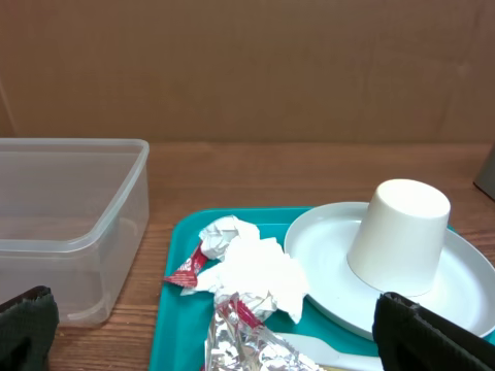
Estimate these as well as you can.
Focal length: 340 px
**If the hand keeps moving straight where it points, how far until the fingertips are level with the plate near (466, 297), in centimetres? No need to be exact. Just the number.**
15

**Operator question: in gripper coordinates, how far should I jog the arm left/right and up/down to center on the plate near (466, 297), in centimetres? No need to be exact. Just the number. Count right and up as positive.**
[22, -14]

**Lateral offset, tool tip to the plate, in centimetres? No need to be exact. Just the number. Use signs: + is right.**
22

